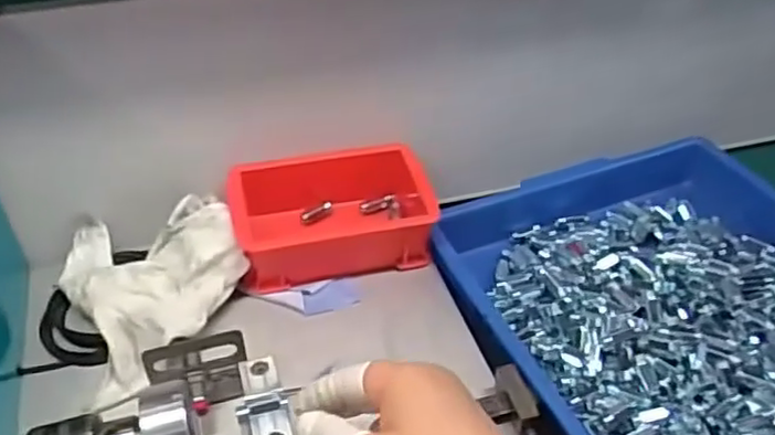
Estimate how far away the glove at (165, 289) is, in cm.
52.9
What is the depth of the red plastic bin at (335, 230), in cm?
58.0
